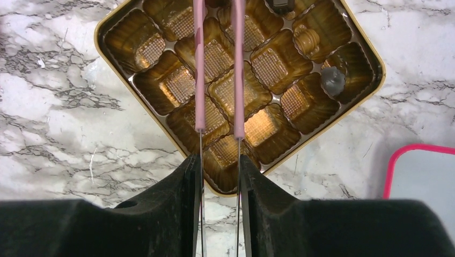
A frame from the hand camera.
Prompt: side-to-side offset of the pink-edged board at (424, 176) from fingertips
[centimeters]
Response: Right: 19.6 centimeters

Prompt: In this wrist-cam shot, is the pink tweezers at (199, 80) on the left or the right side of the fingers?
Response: Left

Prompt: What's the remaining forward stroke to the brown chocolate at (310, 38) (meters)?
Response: 0.124 meters

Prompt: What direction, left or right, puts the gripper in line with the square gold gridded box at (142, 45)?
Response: Left

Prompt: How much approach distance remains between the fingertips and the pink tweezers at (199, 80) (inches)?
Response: 1.2 inches

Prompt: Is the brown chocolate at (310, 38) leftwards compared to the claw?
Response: No

